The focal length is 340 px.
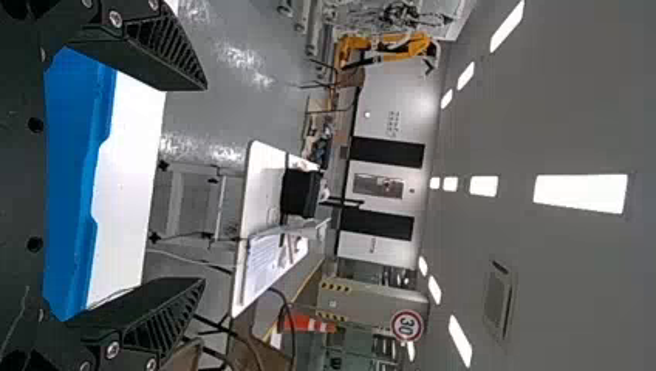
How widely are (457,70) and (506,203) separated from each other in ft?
15.521

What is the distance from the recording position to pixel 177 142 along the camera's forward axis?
1.897 m

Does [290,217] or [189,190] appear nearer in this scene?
[290,217]

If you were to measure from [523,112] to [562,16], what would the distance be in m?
1.015

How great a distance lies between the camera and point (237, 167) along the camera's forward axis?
2.677 metres

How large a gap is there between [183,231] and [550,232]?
3024 mm

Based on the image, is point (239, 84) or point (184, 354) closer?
point (184, 354)

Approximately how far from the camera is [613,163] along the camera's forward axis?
90.85 inches

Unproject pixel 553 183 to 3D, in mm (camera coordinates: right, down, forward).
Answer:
(2041, -6, 3026)

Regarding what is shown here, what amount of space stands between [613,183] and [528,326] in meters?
1.582

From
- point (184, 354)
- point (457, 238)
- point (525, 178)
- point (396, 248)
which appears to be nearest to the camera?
point (184, 354)

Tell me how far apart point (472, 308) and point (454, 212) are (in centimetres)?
207.8

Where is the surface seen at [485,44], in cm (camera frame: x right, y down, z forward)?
(272.4, -244.5, 580.3)

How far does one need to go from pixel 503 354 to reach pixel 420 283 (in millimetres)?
4989

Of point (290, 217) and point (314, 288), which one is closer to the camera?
point (290, 217)

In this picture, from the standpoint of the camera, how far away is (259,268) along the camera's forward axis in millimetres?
1261

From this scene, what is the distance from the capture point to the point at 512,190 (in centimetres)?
387.8

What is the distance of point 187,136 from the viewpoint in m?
1.996

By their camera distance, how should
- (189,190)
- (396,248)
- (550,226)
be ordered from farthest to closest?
(396,248) > (550,226) > (189,190)

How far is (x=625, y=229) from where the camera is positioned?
2110mm

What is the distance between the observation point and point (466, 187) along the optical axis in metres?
5.745

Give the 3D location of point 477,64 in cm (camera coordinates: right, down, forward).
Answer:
(273.1, -220.8, 612.8)

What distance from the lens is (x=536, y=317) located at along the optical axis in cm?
298.8
